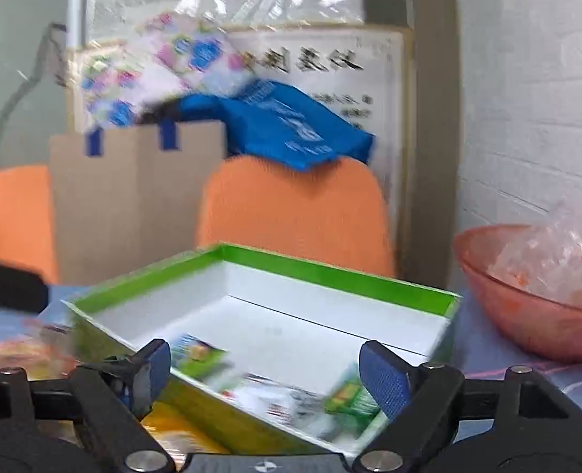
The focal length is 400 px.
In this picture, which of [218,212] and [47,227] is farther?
[47,227]

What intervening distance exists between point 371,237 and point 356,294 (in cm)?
35.0

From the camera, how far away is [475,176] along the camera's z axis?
886 millimetres

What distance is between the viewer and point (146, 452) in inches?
2.19

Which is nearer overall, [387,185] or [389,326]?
[389,326]

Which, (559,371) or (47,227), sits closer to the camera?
(559,371)

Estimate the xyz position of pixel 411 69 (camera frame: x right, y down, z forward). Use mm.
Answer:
(312, -428, 931)

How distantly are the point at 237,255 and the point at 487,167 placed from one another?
641 millimetres

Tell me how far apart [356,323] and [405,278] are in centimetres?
77.8

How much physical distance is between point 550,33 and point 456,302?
52.4 cm

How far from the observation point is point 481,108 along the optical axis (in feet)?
2.674

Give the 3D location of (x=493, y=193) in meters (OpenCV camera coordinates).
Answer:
(0.441, -0.096, 0.790)

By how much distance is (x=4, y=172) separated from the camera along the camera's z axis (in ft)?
2.868

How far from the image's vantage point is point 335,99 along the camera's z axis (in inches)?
38.27

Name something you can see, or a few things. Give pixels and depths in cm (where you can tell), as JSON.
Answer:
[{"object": "pink bowl", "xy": [560, 307], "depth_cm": 24.4}, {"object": "green pea packet", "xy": [351, 400]}]

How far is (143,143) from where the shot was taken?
79.1 cm

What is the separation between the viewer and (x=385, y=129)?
996 mm

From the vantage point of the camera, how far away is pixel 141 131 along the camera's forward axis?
787 mm
